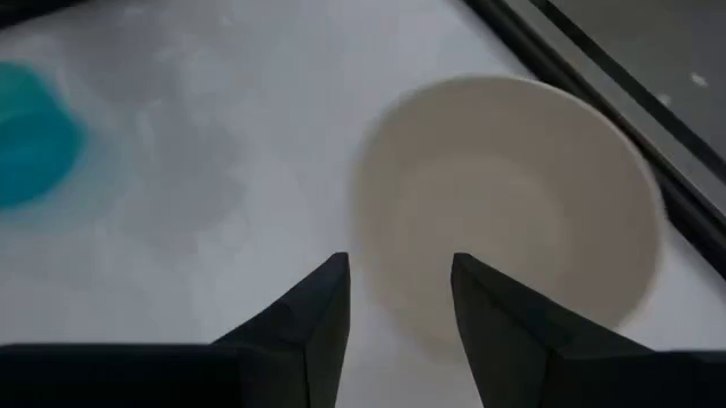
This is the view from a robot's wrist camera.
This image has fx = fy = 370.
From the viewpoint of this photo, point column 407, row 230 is 270 mm away.
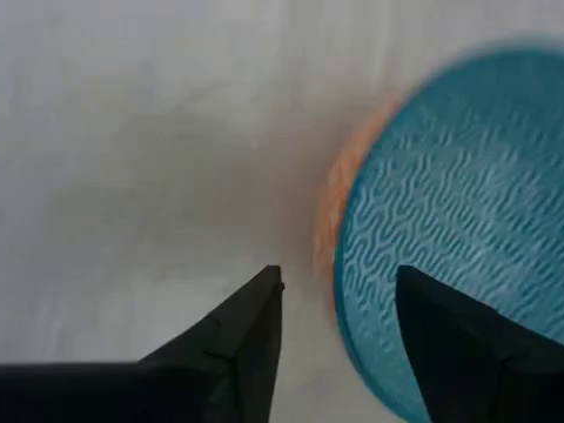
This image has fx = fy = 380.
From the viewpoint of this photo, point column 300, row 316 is 183 mm away.
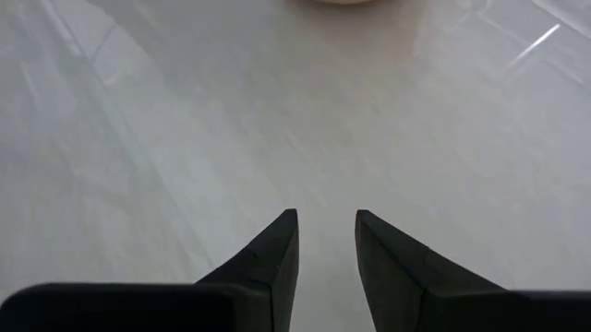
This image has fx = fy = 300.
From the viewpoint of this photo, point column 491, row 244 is 182 mm away.
